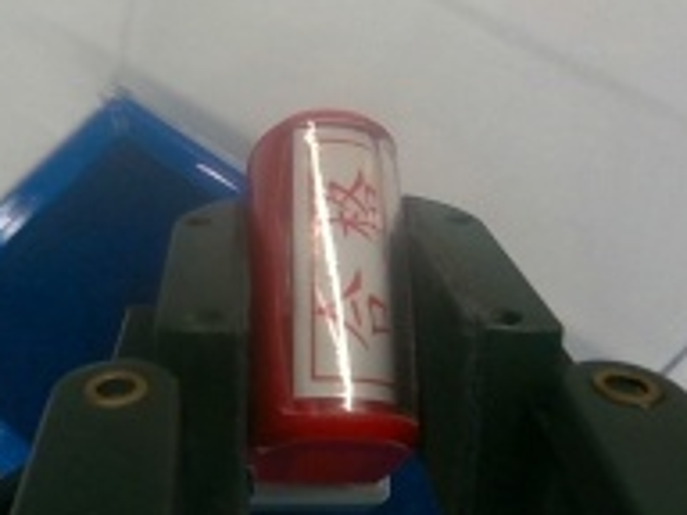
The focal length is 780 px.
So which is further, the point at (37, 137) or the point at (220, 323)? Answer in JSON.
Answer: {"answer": "point at (37, 137)"}
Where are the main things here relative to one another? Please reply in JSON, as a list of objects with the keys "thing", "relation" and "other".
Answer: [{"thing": "red cylinder", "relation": "between", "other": "dark gripper jaws"}, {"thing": "blue object", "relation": "on", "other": "white surface"}]
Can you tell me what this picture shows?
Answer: A dark gripper holds a shiny red cylinder with a white label bearing red Chinese characters, above a white surface with a blue object on it.
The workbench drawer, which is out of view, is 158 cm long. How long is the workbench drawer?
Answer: The workbench drawer is 158 cm long.
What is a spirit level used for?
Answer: A spirit level is used to check whether a surface is perfectly horizontal or vertical.
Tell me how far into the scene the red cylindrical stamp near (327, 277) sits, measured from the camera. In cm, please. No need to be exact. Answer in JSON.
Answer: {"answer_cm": 9}
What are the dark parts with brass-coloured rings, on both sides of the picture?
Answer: They are parts of the gripper.
